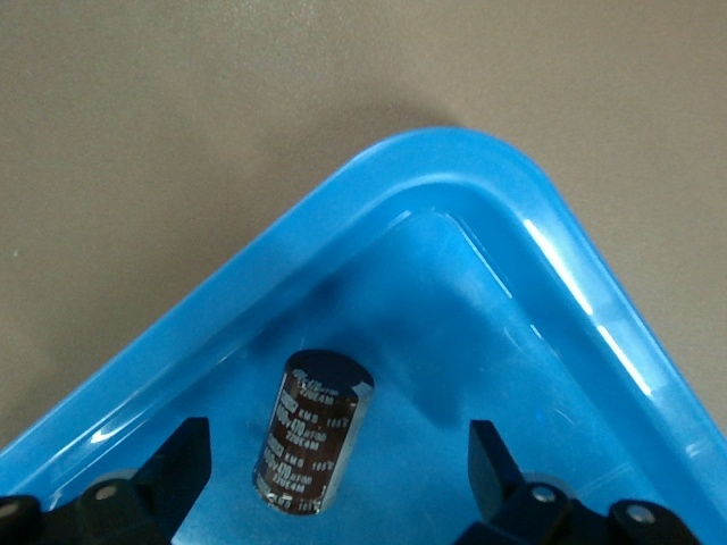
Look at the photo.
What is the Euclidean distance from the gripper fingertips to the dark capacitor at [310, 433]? About 3.7 cm
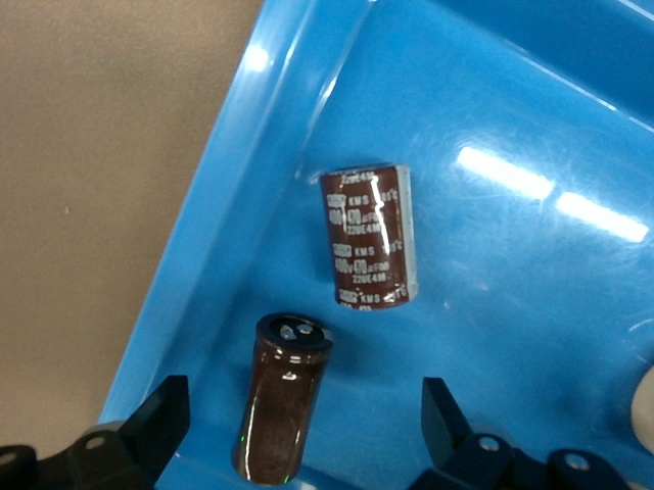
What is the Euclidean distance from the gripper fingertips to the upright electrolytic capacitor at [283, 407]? About 2.4 cm
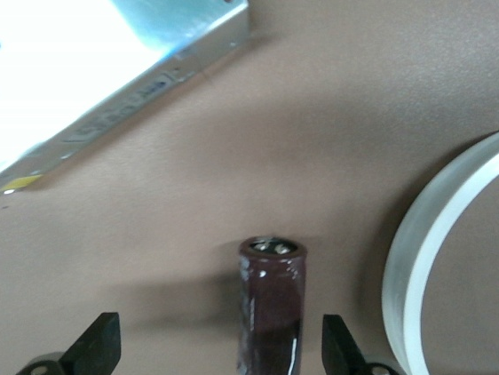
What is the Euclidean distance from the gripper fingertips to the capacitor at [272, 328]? About 3.0 cm
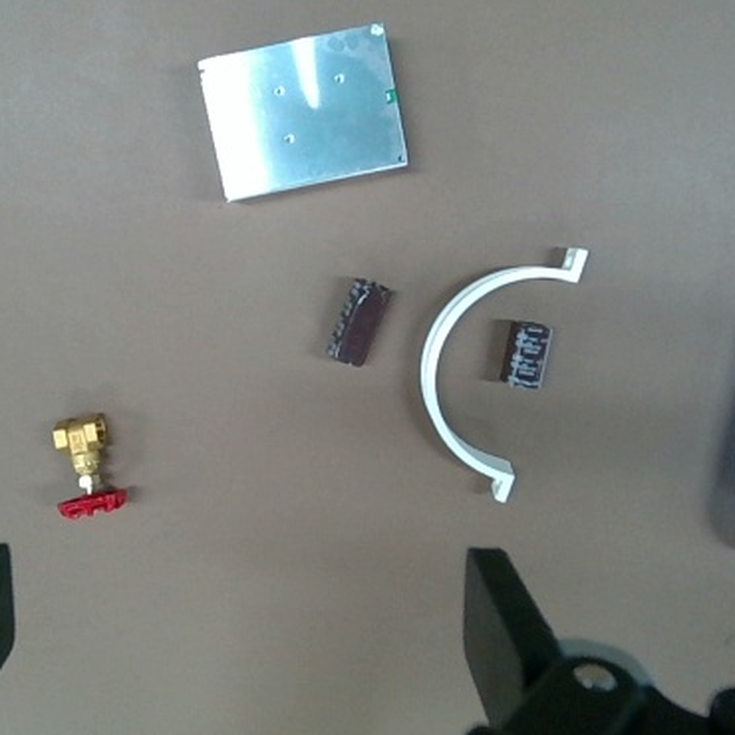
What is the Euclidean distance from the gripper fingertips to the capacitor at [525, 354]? About 44.3 cm
